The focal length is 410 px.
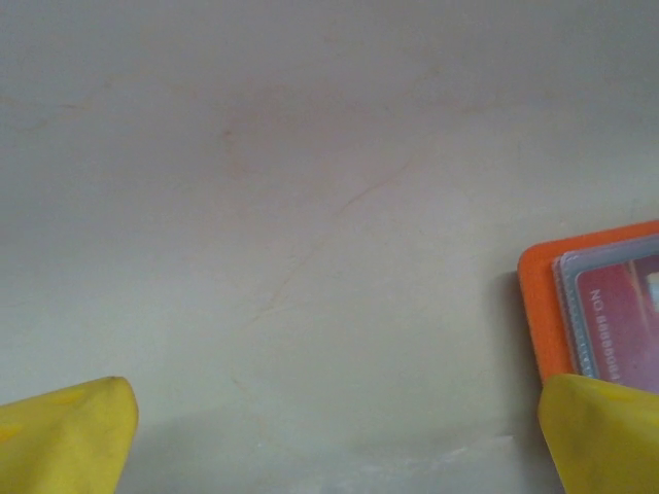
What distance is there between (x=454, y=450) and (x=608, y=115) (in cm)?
12.1

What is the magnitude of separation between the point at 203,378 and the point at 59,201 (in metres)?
0.073

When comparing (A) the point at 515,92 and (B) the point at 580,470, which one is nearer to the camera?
(B) the point at 580,470

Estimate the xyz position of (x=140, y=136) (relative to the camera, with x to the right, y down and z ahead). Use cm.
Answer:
(-6.1, -3.5, 13.0)

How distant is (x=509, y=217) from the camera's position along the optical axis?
0.131 metres

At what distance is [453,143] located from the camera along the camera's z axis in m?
0.132

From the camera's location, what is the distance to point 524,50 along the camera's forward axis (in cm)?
13.5

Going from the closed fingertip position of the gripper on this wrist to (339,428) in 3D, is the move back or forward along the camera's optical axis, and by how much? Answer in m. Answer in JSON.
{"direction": "forward", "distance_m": 0.032}

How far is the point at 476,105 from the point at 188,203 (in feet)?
0.325

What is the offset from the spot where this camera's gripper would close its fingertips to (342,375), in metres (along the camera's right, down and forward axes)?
(0.002, 0.005, 0.033)

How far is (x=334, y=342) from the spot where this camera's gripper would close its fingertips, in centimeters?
3.4

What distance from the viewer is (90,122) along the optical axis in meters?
0.130

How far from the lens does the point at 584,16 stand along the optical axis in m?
0.136

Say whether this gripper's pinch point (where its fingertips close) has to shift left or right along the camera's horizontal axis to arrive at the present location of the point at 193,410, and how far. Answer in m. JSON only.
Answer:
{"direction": "left", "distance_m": 0.044}

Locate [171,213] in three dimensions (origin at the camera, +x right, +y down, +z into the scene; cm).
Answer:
(-5.0, -1.0, 12.8)

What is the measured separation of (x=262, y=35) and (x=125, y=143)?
5.7cm

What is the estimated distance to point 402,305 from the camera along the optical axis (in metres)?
0.128

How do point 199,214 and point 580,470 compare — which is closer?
point 580,470

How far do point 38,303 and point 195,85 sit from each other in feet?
0.278

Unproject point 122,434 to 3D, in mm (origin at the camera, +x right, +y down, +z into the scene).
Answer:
(-46, 42, 89)

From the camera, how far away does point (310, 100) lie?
0.132 m

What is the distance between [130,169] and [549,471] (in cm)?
16.4

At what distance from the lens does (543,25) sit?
5.35 inches

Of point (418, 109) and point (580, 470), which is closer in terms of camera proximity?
point (580, 470)

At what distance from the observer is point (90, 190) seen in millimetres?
128
